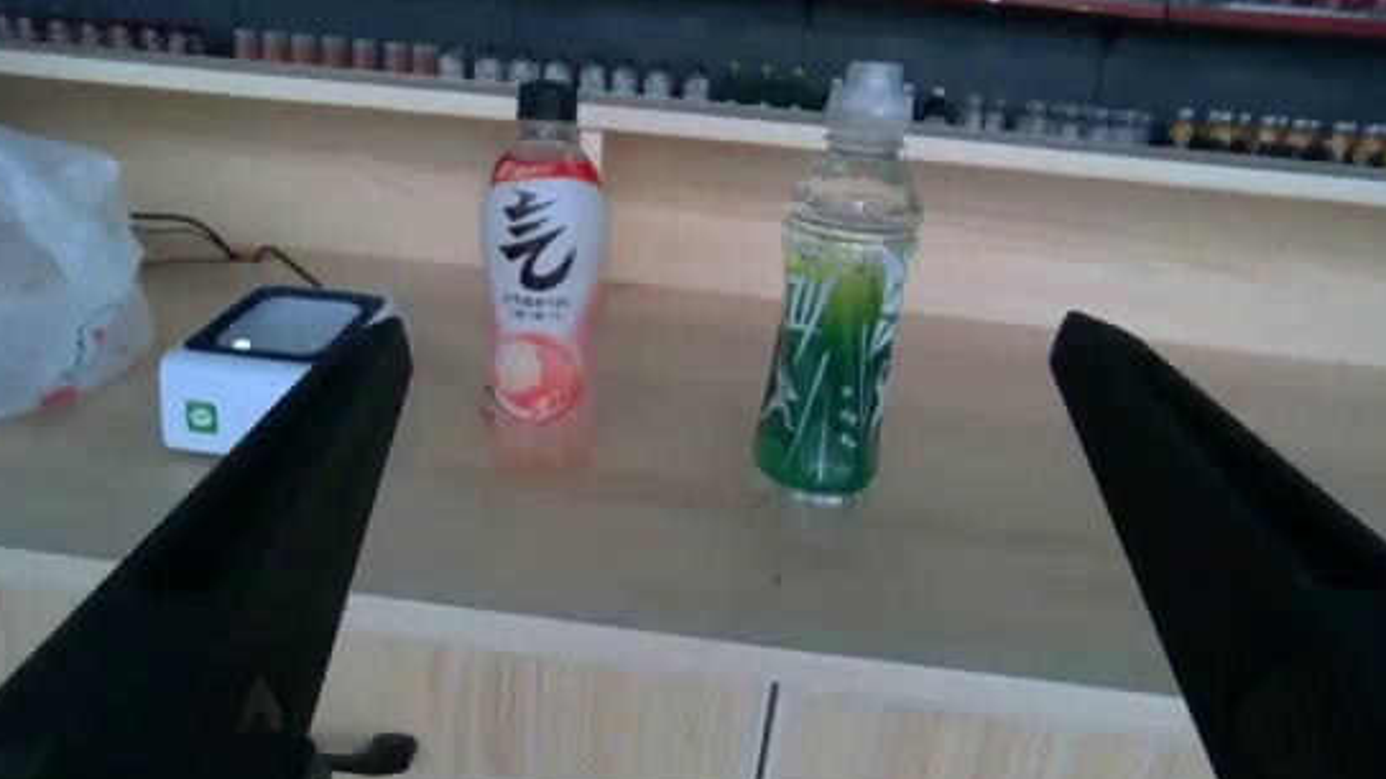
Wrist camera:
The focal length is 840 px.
Q1. how far away is the bag from the camera in this shot
[A] 27 in
[B] 38 in
[C] 19 in
A1. C

Q2. How broad is the bottle at (858, 210)? A rough figure will do.
A2. 2 in

Q3. Looking at this picture, how long is the bottle at (858, 210)?
[A] 9 in
[B] 5 in
A3. A

